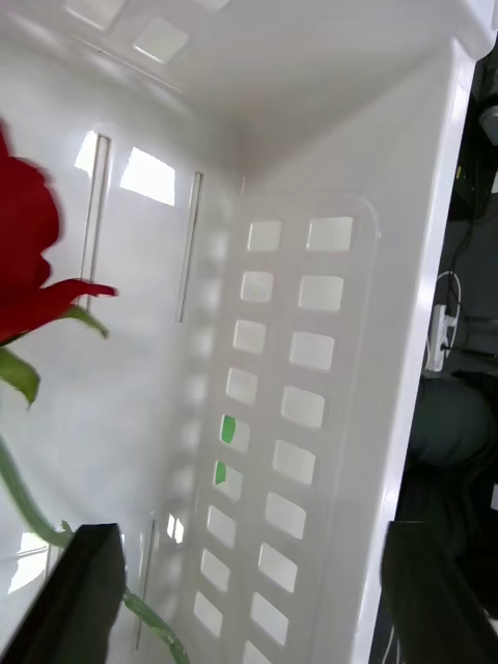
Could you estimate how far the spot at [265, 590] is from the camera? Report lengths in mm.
I'd estimate 189 mm.

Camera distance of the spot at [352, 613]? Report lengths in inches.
It's about 6.2 in away.

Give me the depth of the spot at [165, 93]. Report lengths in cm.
17.7 cm or so.

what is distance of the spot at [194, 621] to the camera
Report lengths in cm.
It's 22.2 cm away.

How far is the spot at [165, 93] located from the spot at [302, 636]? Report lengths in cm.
About 24.3 cm.

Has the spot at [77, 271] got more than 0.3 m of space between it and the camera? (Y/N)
N.

